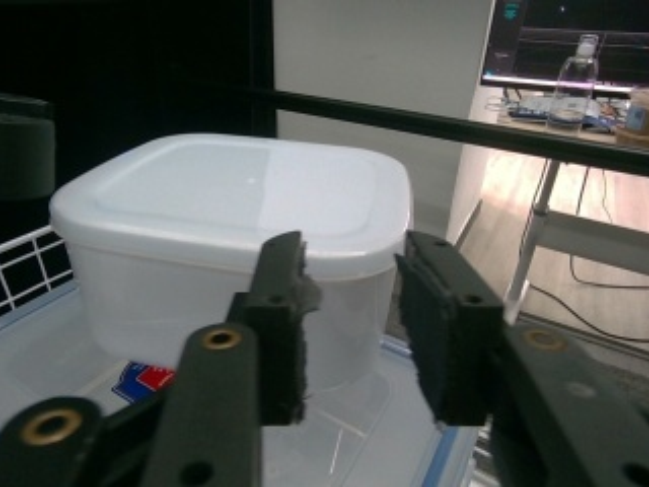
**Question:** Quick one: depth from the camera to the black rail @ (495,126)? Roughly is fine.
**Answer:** 0.89 meters

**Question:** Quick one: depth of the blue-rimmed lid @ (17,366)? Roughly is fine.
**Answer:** 0.18 meters

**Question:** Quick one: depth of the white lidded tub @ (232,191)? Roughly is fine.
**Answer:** 0.18 meters

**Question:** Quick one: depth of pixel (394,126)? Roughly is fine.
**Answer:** 0.96 meters

